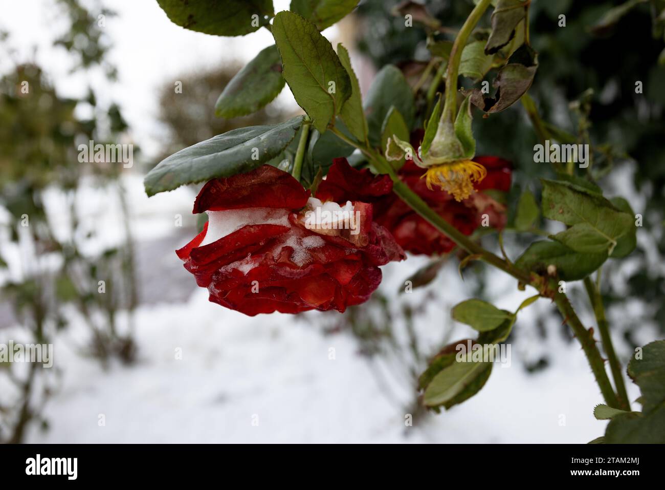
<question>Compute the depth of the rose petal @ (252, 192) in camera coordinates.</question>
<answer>23.9 cm</answer>
